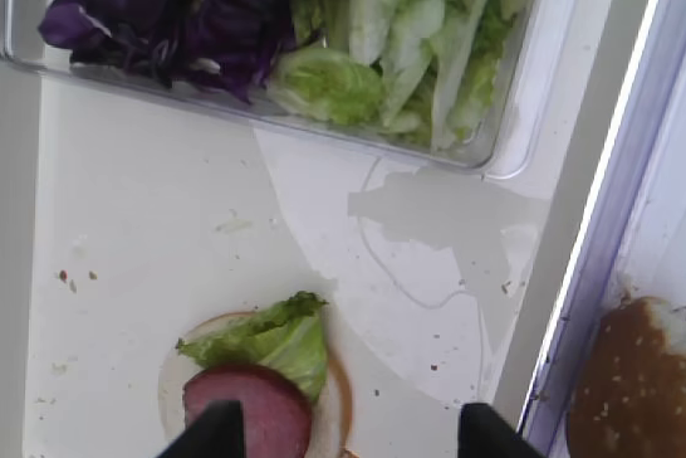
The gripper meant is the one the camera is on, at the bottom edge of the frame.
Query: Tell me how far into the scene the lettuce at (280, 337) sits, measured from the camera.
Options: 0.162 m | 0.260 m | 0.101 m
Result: 0.260 m
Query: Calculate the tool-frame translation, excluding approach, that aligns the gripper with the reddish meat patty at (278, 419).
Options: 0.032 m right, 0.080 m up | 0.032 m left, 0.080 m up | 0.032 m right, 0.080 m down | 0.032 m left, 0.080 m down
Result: 0.032 m left, 0.080 m down
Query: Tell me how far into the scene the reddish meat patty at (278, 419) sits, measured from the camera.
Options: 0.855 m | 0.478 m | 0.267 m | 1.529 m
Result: 0.267 m
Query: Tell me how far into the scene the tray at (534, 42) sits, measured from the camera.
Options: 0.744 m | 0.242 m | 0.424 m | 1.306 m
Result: 0.242 m
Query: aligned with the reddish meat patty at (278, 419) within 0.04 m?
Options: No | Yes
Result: No
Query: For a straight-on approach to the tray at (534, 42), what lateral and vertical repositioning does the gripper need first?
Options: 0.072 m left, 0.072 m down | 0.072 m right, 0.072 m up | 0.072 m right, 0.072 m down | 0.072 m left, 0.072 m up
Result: 0.072 m right, 0.072 m up
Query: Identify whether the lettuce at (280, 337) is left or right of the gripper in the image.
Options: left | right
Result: left
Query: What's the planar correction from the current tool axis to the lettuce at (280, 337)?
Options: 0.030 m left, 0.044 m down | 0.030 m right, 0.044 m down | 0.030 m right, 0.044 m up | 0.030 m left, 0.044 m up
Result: 0.030 m left, 0.044 m down
